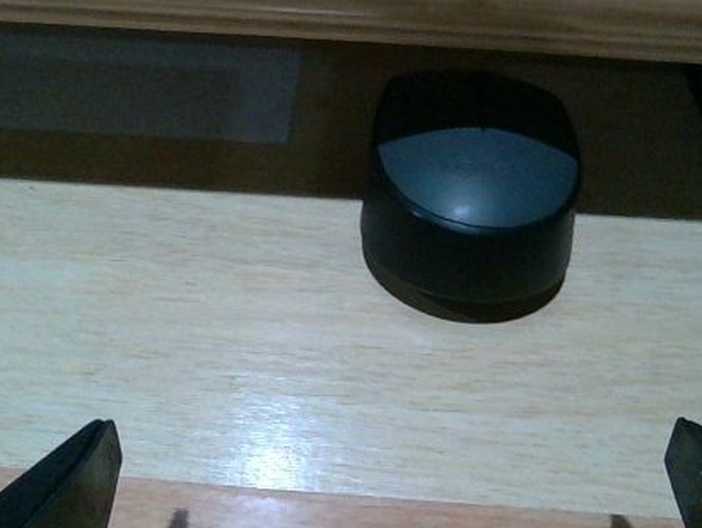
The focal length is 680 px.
sensor-to-mouse distance:
6.9 inches
point x=559, y=392 depth:
6.9 inches
measured depth of point x=588, y=501:
6.1 inches
